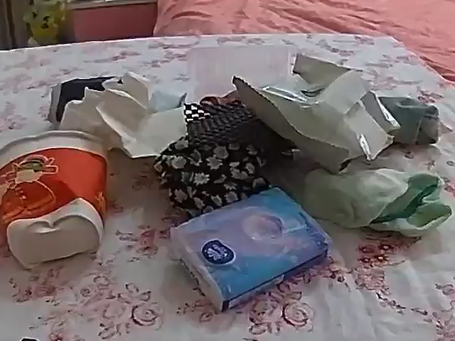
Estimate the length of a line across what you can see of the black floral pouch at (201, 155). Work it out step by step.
Physical size: about 7.8 cm
Edge pixels: (156, 176), (265, 126)
Apparent size = sqrt((265 - 156)^2 + (176 - 126)^2) = 120 px
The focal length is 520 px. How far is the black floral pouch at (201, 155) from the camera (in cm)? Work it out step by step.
Distance from the camera = focal length * physical size / apparent size = 520 * 7.8 / 120 = 33.8 cm
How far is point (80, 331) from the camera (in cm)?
24.3
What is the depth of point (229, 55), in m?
0.606
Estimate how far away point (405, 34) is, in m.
1.698
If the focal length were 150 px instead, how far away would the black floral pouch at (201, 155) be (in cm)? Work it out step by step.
Distance from the camera = focal length * physical size / apparent size = 150 * 7.8 / 120 = 9.8 cm
